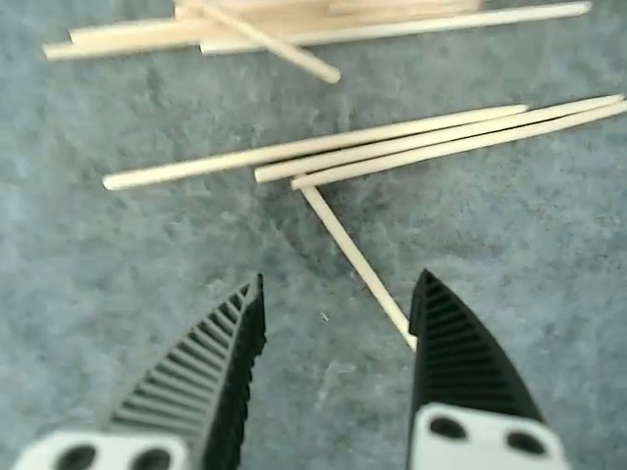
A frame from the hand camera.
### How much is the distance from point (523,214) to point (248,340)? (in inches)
5.2

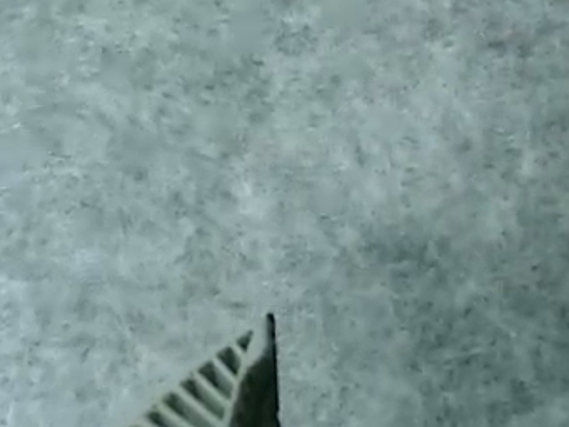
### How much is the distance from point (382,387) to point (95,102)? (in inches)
3.4

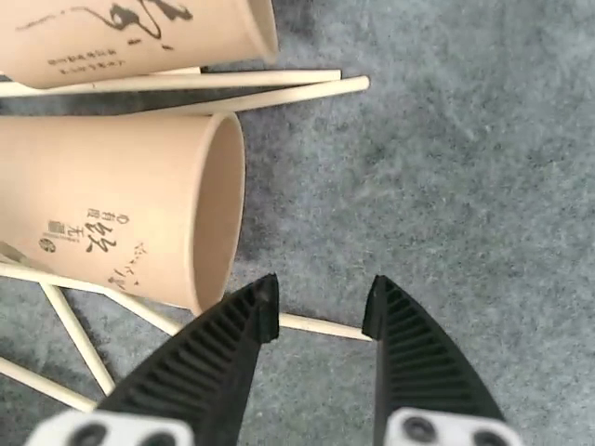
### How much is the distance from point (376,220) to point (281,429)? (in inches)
4.5

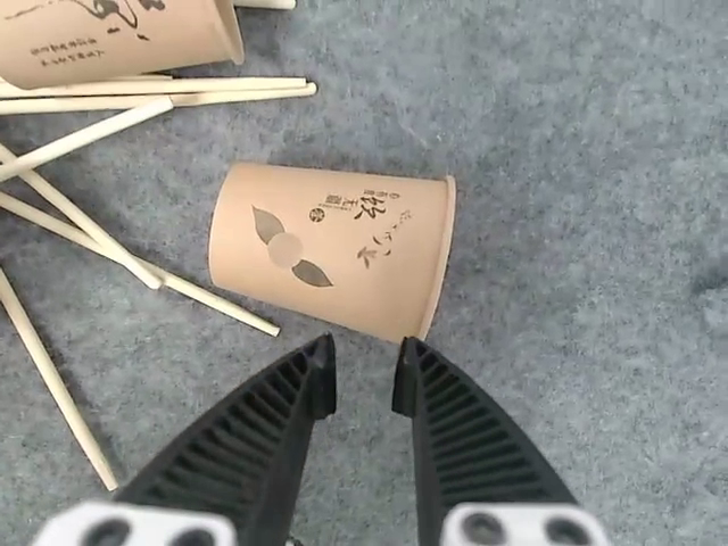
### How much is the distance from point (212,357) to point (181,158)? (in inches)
3.6

